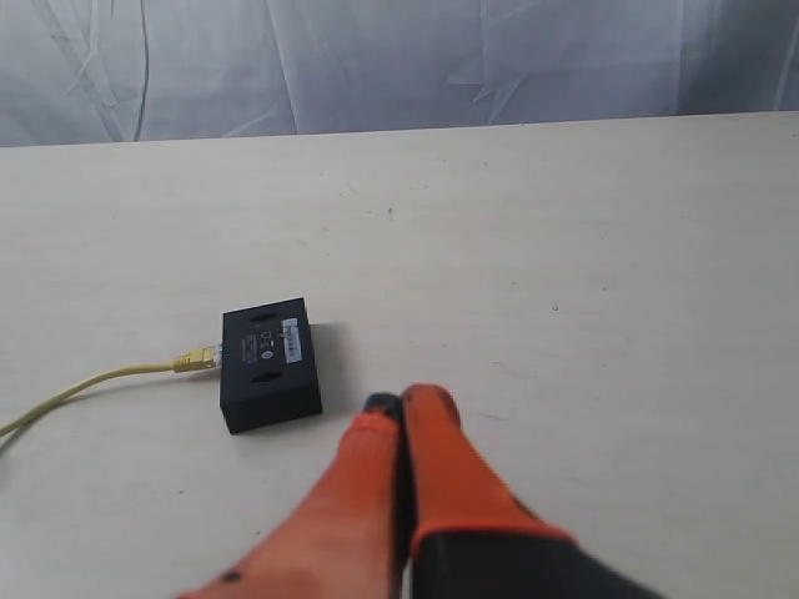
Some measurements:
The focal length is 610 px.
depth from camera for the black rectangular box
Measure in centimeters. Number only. 35.1
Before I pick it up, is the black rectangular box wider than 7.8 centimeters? Nope.
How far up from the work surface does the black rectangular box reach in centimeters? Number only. 2.5
